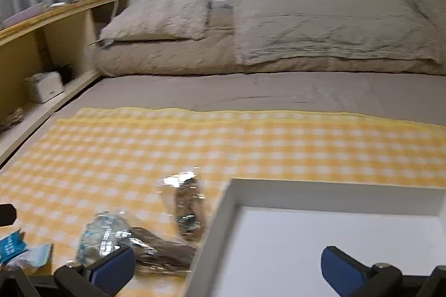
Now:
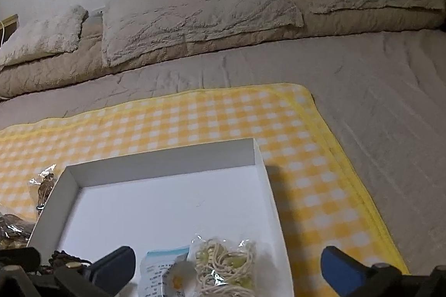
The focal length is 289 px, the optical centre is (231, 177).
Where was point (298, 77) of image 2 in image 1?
out of view
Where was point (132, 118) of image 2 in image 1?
[288, 131]
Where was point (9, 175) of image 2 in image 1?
[126, 166]
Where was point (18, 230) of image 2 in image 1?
[157, 249]
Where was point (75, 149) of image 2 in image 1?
[219, 153]
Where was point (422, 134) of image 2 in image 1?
out of view
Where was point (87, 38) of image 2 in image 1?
[215, 28]
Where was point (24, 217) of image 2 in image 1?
[155, 229]
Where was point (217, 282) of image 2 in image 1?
out of view
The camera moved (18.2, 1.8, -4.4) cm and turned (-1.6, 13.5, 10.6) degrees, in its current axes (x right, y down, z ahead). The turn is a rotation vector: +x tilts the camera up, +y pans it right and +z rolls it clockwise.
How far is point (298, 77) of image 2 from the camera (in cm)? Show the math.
Match in image 1: out of view, so can't triangulate
Depth ≈ 68.1 cm
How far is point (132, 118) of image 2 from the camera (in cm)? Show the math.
Match in image 1: (288, 131)
Lens distortion: too large to triangulate
Depth ≈ 61.4 cm
